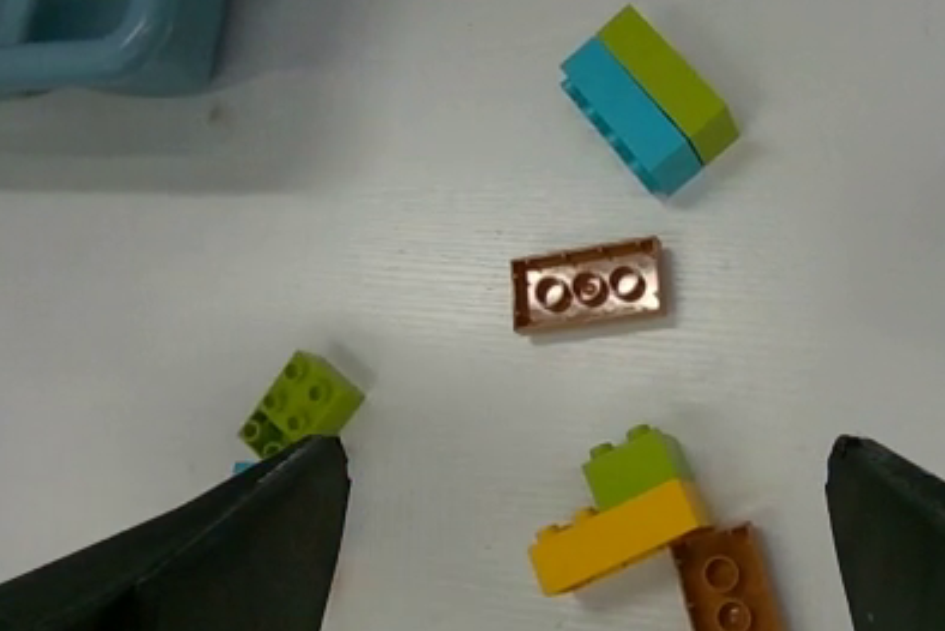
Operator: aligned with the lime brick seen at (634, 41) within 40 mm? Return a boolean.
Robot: False
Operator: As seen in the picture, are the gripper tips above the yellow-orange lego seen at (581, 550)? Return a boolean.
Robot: True.
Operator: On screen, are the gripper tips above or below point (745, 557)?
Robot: Above.
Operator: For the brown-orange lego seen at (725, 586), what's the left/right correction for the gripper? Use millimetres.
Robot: Right 52 mm.
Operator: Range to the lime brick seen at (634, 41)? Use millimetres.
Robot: Roughly 376 mm.
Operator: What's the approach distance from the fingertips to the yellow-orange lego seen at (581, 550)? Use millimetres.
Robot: Roughly 81 mm.
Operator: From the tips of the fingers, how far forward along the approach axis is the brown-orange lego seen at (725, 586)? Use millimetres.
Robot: Roughly 73 mm.
